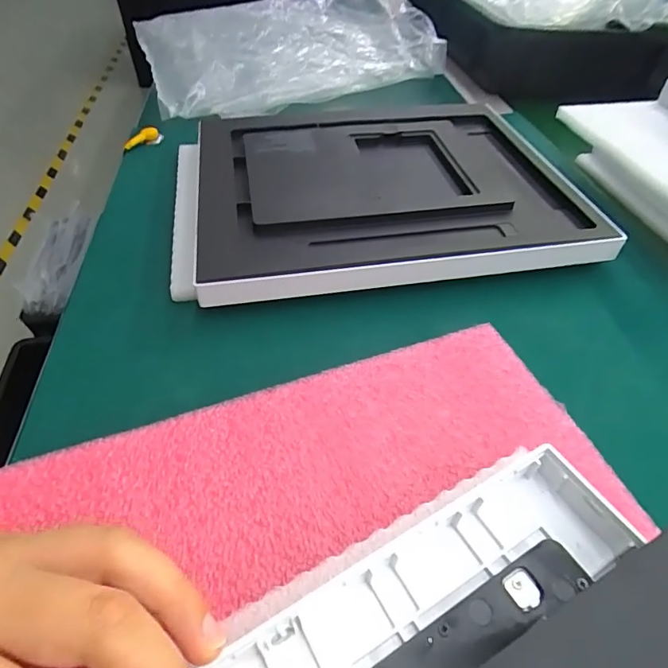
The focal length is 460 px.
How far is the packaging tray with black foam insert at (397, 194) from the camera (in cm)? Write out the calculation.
Edge pixels: (170, 269), (625, 236)
True size ≈ 39.3 cm
Size in the image = sqrt((625 - 170)^2 + (269 - 236)^2) = 456 px
Distance = focal length * true size / size in the image = 460 * 39.3 / 456 = 39.6 cm
